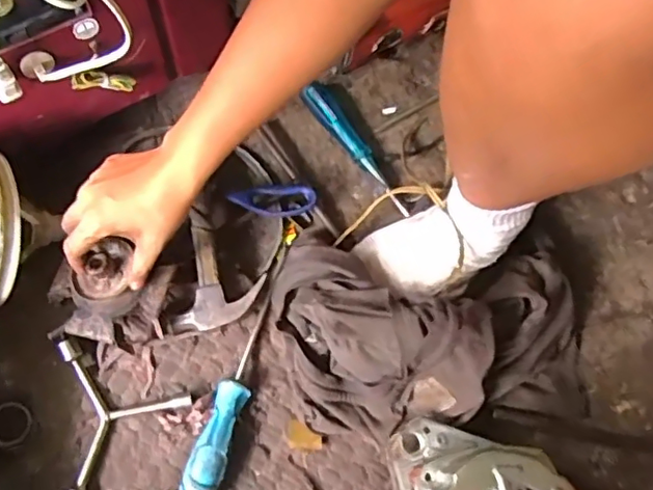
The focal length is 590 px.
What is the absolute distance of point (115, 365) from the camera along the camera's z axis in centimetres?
54.0

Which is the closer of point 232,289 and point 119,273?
point 119,273

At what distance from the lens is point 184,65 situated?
0.60 meters

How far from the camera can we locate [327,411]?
0.54m

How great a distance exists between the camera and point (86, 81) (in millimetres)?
510

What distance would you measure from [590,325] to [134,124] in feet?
1.66

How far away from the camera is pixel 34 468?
50.8 cm

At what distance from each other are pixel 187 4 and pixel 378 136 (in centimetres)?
25.1

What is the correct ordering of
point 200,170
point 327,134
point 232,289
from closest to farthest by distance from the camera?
point 200,170 → point 232,289 → point 327,134

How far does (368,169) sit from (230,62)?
0.26 metres

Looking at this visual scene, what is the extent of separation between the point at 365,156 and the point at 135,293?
0.28 metres

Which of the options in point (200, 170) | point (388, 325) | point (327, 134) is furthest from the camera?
point (327, 134)

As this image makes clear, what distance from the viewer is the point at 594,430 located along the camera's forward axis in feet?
1.94

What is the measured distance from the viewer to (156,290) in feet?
1.71

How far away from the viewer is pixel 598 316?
631 millimetres

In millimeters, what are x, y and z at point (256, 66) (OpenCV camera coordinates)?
(-50, -127, 413)

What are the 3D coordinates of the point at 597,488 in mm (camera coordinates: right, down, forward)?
(236, 214, 580)

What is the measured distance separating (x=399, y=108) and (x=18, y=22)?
40.9cm

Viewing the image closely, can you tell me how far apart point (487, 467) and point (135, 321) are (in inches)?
12.60

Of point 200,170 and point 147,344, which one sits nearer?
point 200,170

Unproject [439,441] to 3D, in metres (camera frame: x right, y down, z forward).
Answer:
(0.092, 0.164, 0.527)

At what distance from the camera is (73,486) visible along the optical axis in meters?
0.51

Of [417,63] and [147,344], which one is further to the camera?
[417,63]
